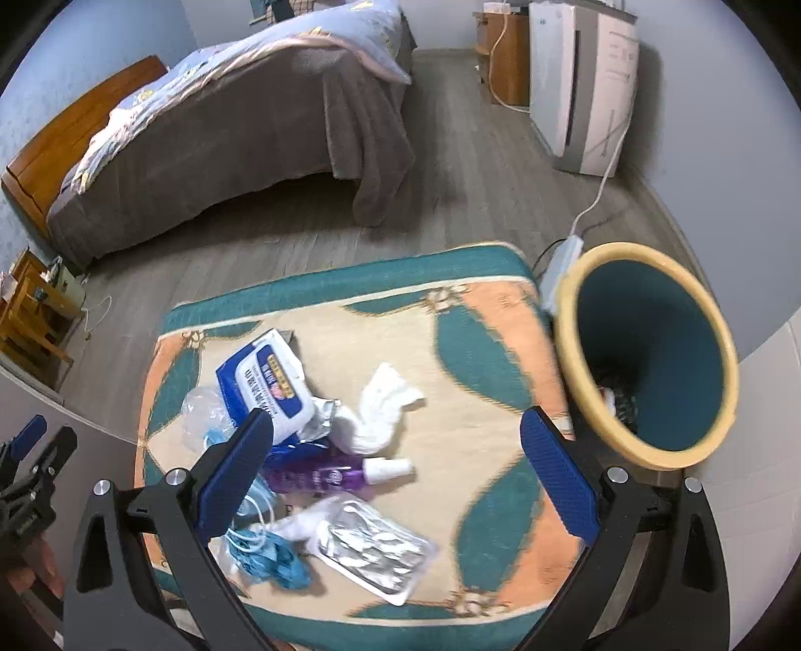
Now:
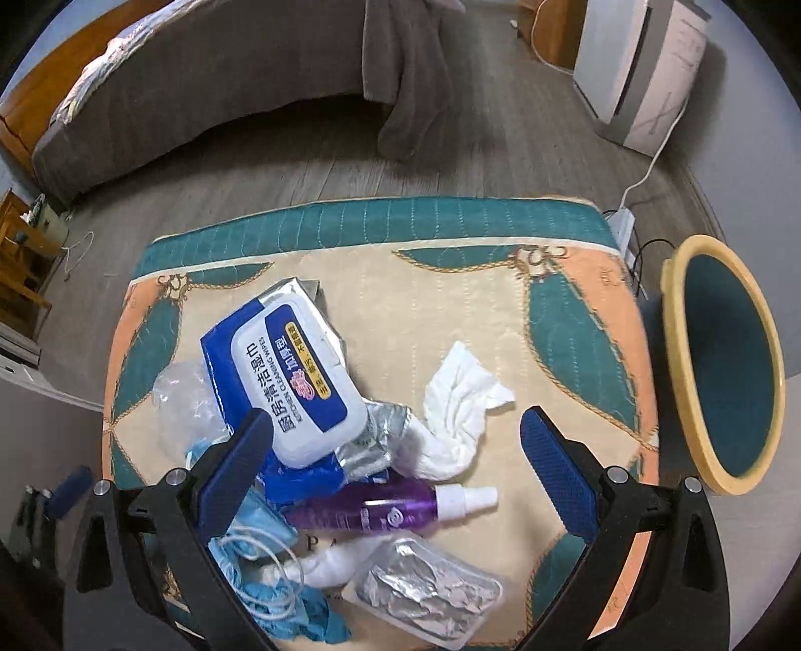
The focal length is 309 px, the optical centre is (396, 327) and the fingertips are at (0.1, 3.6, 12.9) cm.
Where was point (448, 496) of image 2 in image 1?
[374, 465]
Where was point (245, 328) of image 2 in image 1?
[244, 361]
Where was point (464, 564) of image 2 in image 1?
[395, 524]
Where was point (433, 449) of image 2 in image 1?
[363, 432]
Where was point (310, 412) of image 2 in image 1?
[282, 407]
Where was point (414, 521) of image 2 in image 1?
[353, 485]
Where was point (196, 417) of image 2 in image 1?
[212, 419]
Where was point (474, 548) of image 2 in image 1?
[402, 510]
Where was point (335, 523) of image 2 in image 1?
[298, 484]
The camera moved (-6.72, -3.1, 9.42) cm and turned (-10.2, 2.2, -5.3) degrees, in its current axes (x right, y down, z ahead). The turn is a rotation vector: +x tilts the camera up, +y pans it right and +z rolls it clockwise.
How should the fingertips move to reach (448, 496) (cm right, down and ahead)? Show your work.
Same point in image 1: (374, 465)
Lens distortion: too large to triangulate
Depth by eye ≈ 15.6 cm
Right of the camera ≈ 2.9 cm
Down from the camera ≈ 9.6 cm
From the fingertips = (right, down, depth) - fingertips = (2.9, 9.6, 15.6) - (0.1, 3.6, 12.9) = (2.8, 6.0, 2.7) cm
Between the fingers? no
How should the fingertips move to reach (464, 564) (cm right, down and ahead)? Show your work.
Same point in image 1: (395, 524)
Lens distortion: too large to triangulate
Depth by eye ≈ 15.3 cm
Right of the camera ≈ 4.4 cm
Down from the camera ≈ 15.4 cm
From the fingertips = (right, down, depth) - fingertips = (4.4, 15.4, 15.3) - (0.1, 3.6, 12.9) = (4.3, 11.8, 2.4) cm
Between the fingers? no
